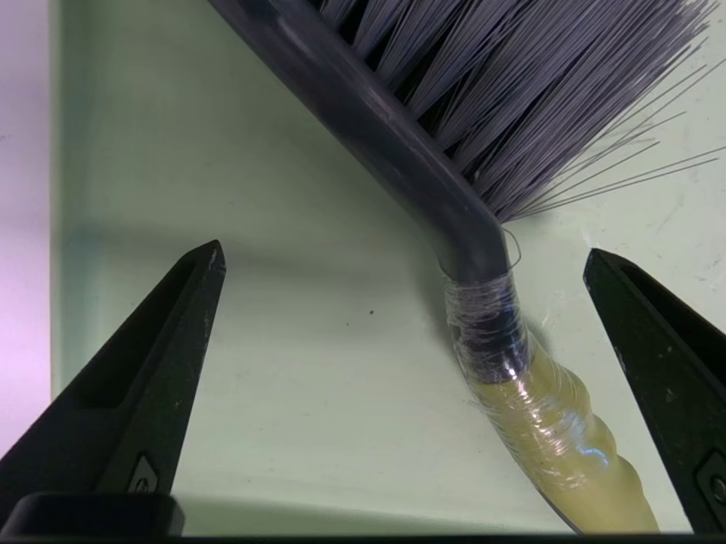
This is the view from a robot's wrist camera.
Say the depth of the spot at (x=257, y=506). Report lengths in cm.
17.4
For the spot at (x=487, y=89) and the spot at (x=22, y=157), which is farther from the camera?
spot at (x=22, y=157)
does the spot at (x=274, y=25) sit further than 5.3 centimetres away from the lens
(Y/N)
Y
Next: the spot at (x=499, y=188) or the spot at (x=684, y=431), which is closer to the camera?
spot at (x=684, y=431)
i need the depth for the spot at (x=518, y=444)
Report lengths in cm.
14.2
